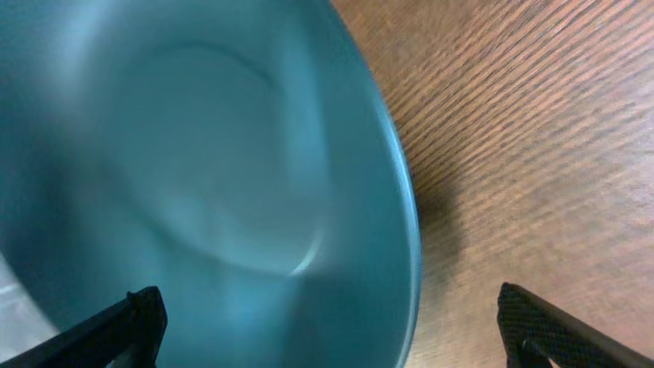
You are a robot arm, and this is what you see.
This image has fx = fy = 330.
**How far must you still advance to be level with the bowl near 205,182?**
Roughly 0.067 m.

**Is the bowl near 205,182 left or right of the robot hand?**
For the bowl near 205,182, it's left.

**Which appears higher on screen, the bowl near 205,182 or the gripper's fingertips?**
In the picture, the bowl near 205,182 appears higher than the gripper's fingertips.

